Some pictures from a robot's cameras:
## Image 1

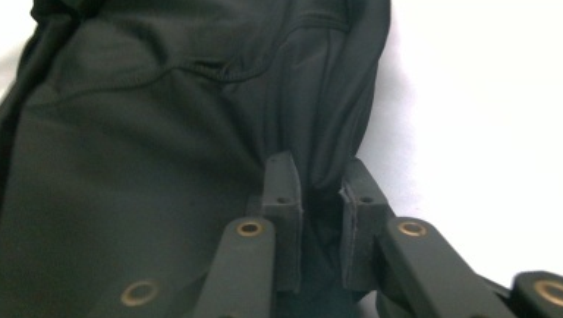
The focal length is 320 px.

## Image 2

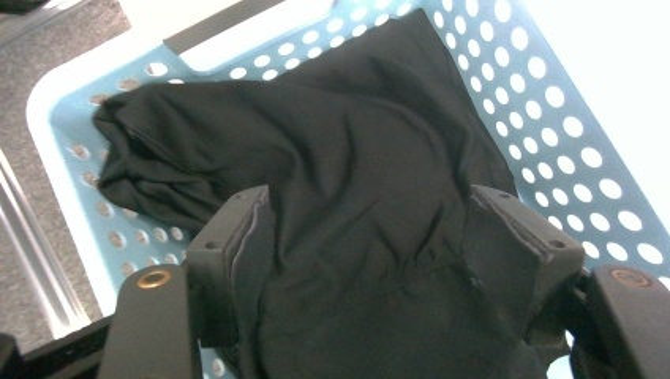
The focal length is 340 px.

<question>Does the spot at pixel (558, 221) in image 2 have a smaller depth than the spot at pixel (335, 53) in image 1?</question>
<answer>no</answer>
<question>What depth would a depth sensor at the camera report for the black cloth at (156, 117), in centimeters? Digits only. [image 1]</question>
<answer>14.9</answer>
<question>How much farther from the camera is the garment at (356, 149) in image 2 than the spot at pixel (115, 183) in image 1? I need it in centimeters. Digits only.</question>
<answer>7.8</answer>
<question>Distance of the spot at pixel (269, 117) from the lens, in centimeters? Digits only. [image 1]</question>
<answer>12.5</answer>
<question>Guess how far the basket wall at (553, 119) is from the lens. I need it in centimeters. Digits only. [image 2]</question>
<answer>15.6</answer>
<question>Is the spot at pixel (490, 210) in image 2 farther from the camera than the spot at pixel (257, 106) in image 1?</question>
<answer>no</answer>
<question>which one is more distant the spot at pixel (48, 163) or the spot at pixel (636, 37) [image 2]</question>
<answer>spot at pixel (636, 37)</answer>
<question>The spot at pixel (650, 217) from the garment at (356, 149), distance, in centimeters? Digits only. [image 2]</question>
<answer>14.1</answer>
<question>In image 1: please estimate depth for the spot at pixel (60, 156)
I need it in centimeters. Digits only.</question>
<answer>15.2</answer>
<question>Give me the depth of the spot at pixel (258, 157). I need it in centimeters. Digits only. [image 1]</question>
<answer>12.7</answer>
